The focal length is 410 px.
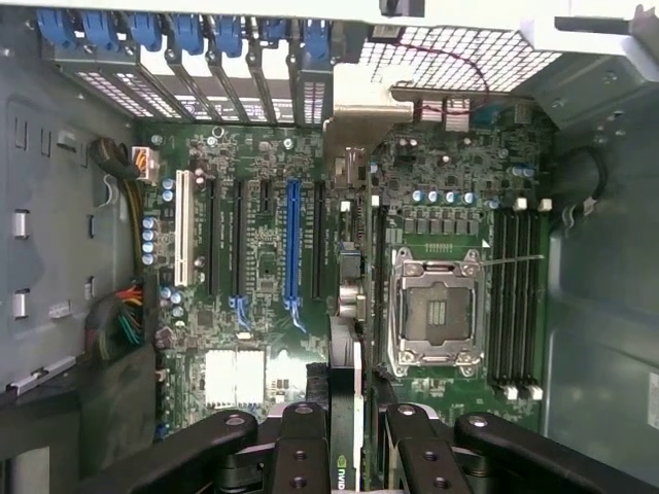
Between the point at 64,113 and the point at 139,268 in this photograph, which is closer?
the point at 64,113

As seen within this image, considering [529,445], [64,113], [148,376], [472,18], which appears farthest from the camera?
[148,376]

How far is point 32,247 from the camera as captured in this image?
19.9 cm

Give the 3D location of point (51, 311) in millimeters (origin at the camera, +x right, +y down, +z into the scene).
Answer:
(-149, 32, 216)

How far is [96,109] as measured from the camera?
0.254 meters

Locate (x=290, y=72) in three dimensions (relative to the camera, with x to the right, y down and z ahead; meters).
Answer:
(-0.020, -0.094, 0.211)

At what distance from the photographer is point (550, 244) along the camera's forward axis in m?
0.325

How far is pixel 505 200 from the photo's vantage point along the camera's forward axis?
31.9 cm

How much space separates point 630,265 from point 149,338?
322mm

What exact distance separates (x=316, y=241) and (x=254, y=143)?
9.0cm

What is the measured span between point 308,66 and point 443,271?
18.8 centimetres

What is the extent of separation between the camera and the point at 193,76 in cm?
22.2

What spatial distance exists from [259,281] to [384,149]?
141mm

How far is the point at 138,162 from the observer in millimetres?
281

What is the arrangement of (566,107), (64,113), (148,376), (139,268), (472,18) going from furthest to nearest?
(139,268) → (148,376) → (566,107) → (64,113) → (472,18)

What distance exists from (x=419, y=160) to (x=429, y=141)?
17 mm

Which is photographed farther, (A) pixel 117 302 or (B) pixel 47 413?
(A) pixel 117 302

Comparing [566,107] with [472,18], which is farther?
[566,107]

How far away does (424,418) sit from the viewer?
103 mm

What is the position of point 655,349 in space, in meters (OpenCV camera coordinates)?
(0.179, 0.054, 0.219)

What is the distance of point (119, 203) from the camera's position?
0.948 feet

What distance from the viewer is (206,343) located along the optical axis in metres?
0.316

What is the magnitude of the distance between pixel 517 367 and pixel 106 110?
35.8 cm
